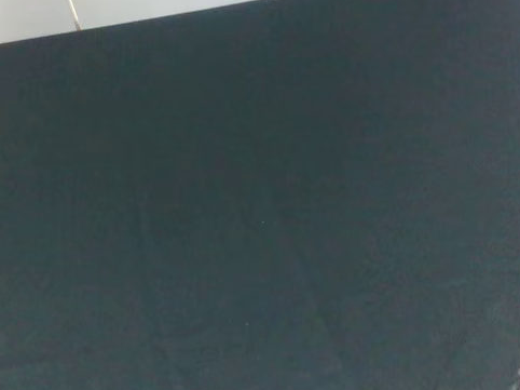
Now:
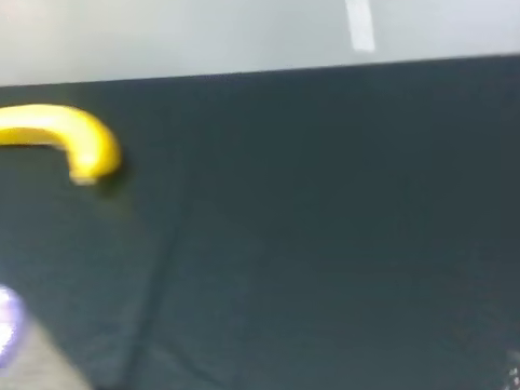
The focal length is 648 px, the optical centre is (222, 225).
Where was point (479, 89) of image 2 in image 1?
[188, 45]
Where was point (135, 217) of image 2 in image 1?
out of view
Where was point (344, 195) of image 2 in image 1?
[78, 150]
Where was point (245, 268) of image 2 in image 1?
out of view
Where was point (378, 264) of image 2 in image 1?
[114, 204]
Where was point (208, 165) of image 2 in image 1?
out of view
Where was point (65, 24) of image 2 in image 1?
out of view
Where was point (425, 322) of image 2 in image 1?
[160, 245]
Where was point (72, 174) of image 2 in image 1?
out of view
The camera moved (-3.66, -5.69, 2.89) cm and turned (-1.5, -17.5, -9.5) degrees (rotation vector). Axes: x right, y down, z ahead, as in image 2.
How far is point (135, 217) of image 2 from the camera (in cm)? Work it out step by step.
Match in image 1: out of view, so can't triangulate
Depth ≈ 55.3 cm
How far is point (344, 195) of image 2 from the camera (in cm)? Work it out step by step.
Match in image 1: (78, 150)
Lens distortion: small
Without the rotation = (78, 150) rotated by (1.5, 17.5, 9.5) degrees = (293, 128)
Shift in y = 128 − 195 = -67 px
Pixels from centre = 128 − 225 = -97 px
Depth = (focal length × move down − pixels from centre × move ahead) ÷ shift = (648 × (-5.69) − (-97) × 2.89) ÷ (-67) = (-3687.12 − (-280.33)) ÷ (-67) = -3406.79 ÷ (-67) = 50.8 cm
